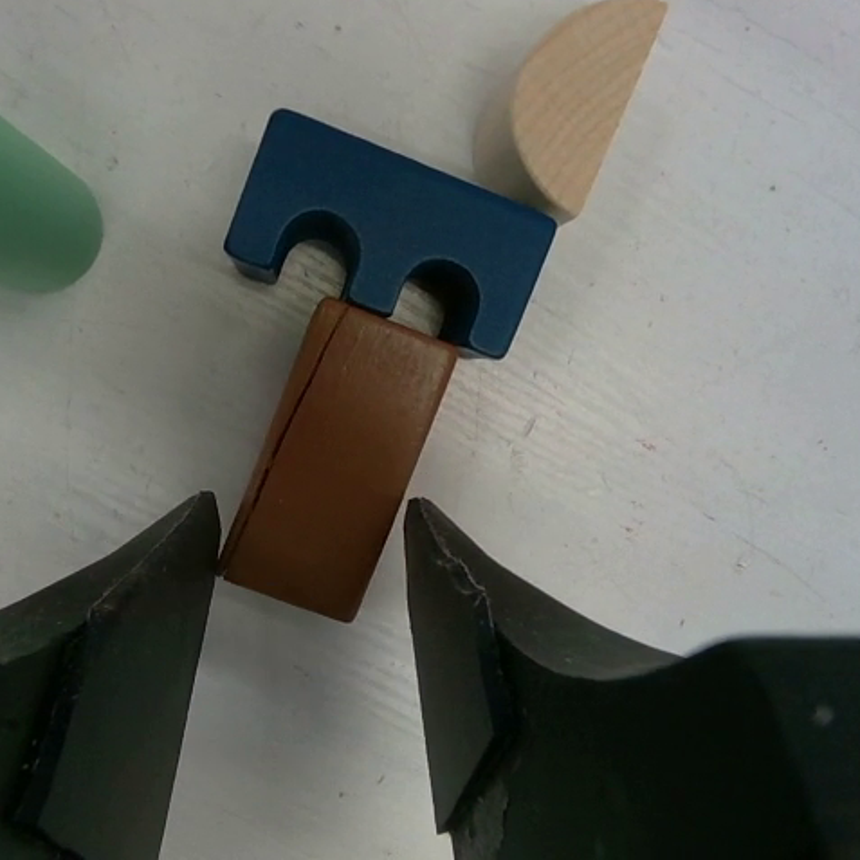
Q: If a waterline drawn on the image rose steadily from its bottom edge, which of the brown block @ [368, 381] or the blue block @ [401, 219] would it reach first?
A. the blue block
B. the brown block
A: B. the brown block
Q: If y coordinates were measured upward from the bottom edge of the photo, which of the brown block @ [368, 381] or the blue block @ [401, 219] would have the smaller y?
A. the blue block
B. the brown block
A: B. the brown block
